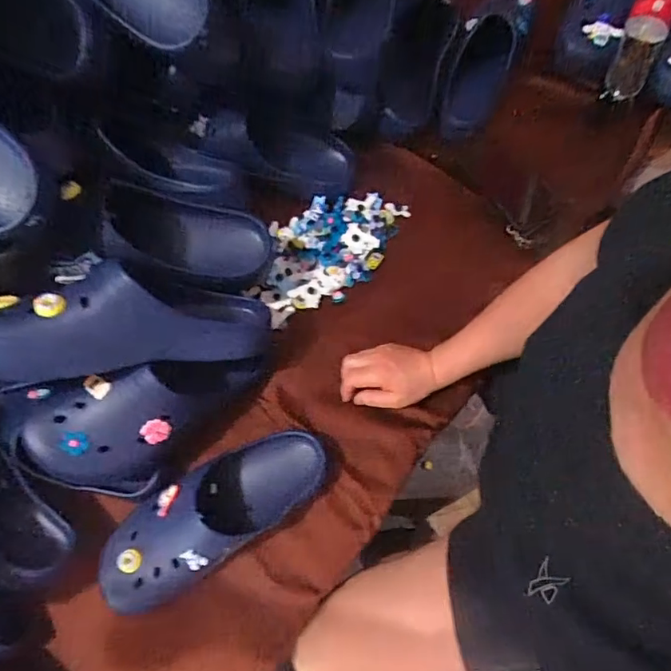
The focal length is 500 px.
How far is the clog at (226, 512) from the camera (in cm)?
57.6
